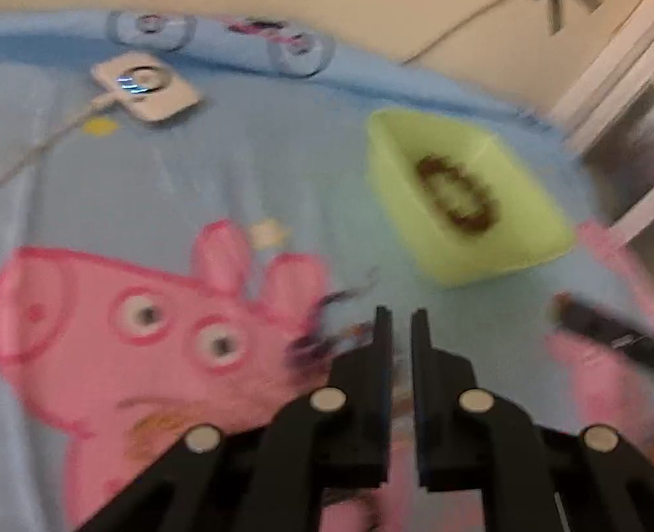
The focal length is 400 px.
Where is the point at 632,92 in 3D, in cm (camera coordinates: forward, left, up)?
(52.7, -54.9, 31.2)

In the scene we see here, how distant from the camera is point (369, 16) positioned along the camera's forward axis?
38.9 cm

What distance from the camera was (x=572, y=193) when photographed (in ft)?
1.714

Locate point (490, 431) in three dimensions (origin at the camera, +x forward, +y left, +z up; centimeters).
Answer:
(6.8, -3.0, -3.3)

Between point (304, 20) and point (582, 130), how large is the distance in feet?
1.924

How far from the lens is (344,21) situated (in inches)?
15.21

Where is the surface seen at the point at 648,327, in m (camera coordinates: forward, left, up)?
(0.391, -0.404, -0.091)

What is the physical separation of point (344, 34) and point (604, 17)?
0.464 m

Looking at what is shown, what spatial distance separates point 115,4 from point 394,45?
12.89 inches

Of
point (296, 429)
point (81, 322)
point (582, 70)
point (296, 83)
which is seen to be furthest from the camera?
point (582, 70)

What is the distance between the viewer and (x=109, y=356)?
7.12 inches

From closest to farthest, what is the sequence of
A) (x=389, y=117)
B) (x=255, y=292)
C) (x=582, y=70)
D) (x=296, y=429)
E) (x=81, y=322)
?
(x=296, y=429) → (x=81, y=322) → (x=255, y=292) → (x=389, y=117) → (x=582, y=70)

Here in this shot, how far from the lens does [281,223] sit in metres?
0.276

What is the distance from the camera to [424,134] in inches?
14.16

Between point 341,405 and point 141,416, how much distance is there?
13.8 cm

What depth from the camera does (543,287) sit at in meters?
0.351

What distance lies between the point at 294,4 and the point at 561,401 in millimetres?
451

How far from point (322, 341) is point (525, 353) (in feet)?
0.562

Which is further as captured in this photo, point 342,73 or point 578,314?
point 342,73

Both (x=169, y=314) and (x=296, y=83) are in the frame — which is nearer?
(x=169, y=314)

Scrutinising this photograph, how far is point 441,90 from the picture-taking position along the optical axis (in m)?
0.470

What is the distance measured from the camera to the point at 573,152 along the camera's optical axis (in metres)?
0.665

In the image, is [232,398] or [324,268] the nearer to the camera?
[232,398]
